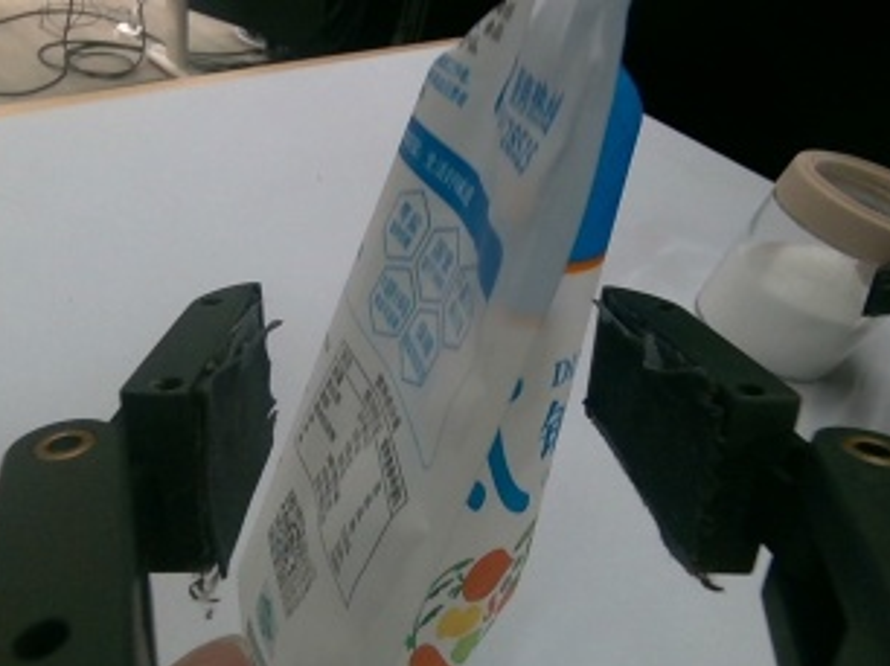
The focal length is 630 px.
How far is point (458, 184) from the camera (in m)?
0.085
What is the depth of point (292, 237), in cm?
32.5
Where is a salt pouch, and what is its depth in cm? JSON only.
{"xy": [388, 545], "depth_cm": 8.7}
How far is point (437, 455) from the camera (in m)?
0.079
